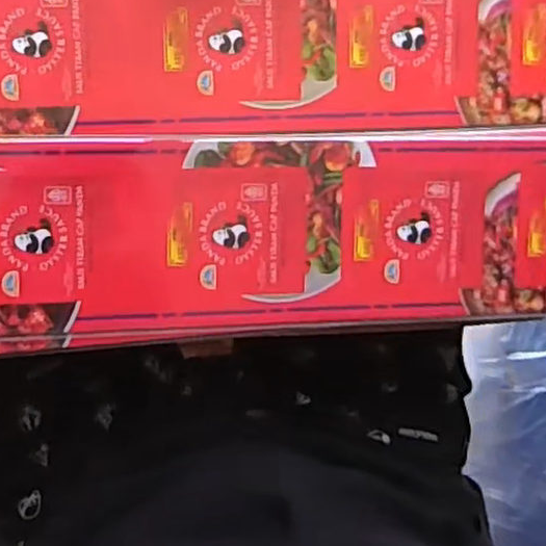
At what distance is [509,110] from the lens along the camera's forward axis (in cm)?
46.8

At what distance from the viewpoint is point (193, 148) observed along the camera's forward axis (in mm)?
403

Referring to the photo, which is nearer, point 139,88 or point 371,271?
point 139,88

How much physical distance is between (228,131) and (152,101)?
0.048 metres

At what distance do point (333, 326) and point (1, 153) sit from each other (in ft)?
0.719

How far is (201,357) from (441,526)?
0.221m

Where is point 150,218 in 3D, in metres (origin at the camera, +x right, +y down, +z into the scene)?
(-0.070, -0.031, 0.404)

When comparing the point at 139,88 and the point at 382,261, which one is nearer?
the point at 139,88

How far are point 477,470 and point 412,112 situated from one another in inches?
39.72

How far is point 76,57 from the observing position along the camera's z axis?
0.392 metres

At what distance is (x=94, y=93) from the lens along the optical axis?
398 mm

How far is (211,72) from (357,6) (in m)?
0.095

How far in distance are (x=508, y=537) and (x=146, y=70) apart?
3.926 ft

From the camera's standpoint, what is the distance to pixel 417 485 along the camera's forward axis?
52.7 centimetres

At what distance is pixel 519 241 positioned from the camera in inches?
18.47

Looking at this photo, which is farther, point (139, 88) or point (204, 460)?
point (204, 460)

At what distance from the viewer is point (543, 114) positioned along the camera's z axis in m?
0.474

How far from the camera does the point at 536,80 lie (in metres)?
0.469

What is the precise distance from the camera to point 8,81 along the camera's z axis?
1.264 feet

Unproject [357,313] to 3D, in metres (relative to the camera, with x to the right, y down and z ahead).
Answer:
(0.048, 0.023, 0.449)

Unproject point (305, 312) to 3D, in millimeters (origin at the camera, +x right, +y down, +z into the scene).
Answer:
(17, 22, 440)
